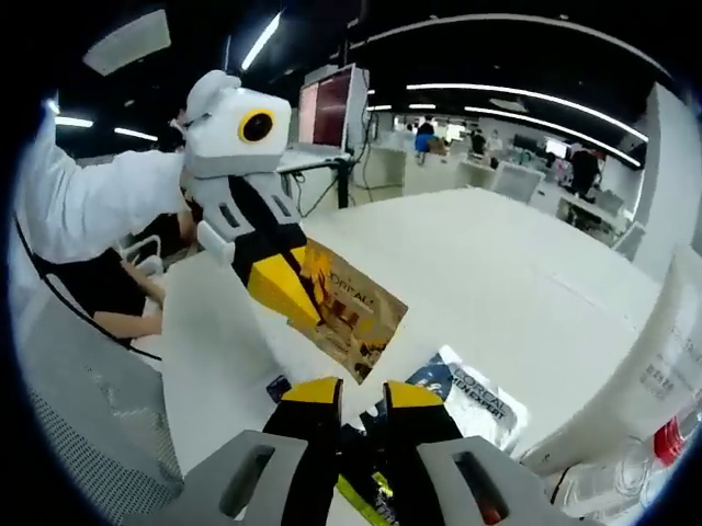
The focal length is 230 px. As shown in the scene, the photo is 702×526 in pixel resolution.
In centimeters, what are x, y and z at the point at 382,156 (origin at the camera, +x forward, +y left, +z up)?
(337.4, -27.5, 186.3)

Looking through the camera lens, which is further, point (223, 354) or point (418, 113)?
point (418, 113)

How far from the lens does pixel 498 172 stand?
4.400ft

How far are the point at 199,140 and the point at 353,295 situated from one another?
0.141 meters

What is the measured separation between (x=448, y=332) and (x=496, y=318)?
0.075 metres

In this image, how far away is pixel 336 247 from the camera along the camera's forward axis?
39.8 cm

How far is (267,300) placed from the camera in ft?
0.414

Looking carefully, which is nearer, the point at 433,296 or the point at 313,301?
the point at 313,301

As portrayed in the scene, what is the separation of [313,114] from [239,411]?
29.15 inches

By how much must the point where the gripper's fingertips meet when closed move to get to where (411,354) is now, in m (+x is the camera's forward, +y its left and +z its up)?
(0.088, -0.035, -0.026)

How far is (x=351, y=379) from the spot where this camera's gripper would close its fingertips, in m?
0.079

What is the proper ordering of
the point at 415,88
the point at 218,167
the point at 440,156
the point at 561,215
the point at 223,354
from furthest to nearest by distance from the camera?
the point at 415,88, the point at 440,156, the point at 561,215, the point at 223,354, the point at 218,167

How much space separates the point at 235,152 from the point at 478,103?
5.201 meters

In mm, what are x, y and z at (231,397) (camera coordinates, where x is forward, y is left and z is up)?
(162, 121, -113)

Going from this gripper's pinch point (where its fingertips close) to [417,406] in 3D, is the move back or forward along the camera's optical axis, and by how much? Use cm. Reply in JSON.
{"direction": "back", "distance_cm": 5.0}

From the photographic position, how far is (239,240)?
0.122 metres

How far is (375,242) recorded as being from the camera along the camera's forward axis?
1.367 ft

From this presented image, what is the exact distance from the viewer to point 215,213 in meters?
0.121

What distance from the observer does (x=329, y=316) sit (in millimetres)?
124

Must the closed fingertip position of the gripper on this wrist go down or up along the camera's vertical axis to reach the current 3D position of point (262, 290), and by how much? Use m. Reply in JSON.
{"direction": "up", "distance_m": 0.045}

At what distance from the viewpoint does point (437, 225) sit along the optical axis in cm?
50.2

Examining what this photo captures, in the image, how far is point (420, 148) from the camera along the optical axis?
2702 millimetres

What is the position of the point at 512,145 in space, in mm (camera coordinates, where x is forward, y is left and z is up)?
(3256, -2808, 2425)

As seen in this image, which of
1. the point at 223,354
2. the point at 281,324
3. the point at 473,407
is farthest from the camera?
the point at 281,324

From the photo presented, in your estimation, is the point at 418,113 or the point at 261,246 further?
the point at 418,113

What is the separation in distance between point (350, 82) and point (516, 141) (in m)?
4.506

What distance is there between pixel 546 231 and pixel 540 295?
0.410 meters
